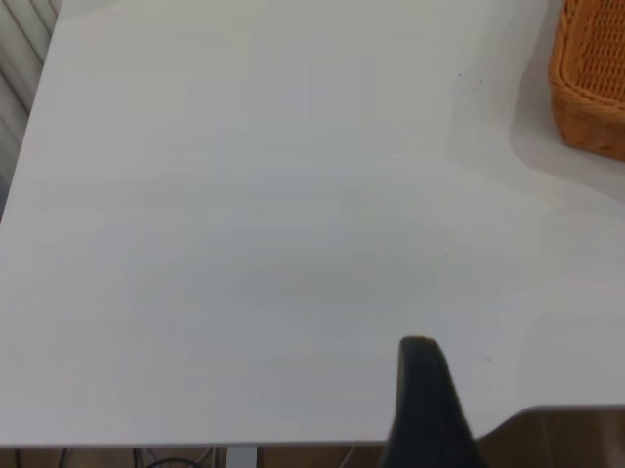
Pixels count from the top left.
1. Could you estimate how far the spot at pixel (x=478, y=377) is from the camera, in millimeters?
466 millimeters
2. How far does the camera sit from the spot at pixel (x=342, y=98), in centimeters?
59.6 centimeters
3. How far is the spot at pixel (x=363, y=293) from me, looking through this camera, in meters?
0.501 meters
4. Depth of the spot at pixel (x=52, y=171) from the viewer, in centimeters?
56.7 centimeters
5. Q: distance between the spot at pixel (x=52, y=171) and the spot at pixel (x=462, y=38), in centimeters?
42.9 centimeters
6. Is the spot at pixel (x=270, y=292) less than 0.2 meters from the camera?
No
